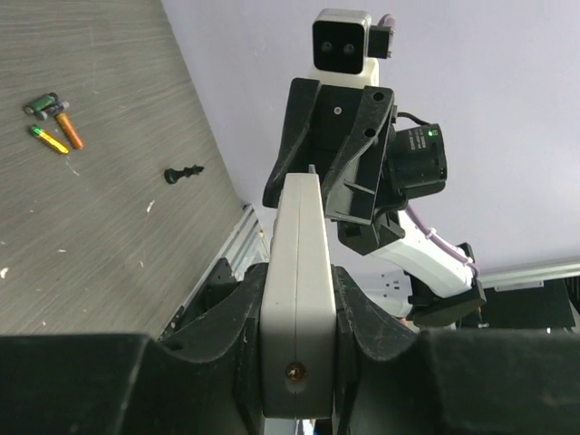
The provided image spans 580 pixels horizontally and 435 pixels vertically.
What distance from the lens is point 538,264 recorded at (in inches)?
33.52

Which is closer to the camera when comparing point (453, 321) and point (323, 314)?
point (323, 314)

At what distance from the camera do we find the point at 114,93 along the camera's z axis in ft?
1.815

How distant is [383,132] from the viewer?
0.288 metres

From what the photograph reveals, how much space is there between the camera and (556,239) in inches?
32.22

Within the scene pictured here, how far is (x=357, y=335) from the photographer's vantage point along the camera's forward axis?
0.075 m

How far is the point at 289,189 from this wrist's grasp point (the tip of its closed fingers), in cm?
4.5

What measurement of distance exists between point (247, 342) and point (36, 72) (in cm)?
48.7

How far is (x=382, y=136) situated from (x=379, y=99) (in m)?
0.027

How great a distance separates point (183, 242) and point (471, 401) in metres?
0.639

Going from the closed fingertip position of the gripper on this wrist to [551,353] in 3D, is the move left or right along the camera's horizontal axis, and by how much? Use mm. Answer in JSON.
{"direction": "right", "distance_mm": 20}

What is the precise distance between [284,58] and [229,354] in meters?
0.760

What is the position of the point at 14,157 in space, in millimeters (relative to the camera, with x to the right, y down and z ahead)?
(-274, -60, 397)

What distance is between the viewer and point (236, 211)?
855 mm

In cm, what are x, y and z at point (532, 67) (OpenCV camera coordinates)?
(43.6, -27.0, 68.2)

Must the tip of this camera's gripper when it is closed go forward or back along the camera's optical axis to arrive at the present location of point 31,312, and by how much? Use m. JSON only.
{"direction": "forward", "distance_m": 0.232}

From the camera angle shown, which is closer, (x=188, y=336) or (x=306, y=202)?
(x=188, y=336)

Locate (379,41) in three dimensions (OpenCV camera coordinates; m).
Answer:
(0.068, -0.135, 0.296)

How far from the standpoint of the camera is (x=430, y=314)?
0.567 metres

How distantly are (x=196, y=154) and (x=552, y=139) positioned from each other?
2.233 ft

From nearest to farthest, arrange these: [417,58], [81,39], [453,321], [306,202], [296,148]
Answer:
[306,202] < [296,148] < [81,39] < [453,321] < [417,58]

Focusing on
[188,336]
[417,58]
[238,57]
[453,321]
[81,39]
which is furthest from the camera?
[238,57]

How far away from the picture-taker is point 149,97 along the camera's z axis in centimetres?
63.1

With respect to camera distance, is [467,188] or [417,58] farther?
[467,188]

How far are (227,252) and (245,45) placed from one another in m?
0.399

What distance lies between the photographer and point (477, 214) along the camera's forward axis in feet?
2.712

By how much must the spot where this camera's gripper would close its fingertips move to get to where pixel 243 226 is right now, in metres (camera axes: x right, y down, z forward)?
(-0.104, 0.000, 0.710)
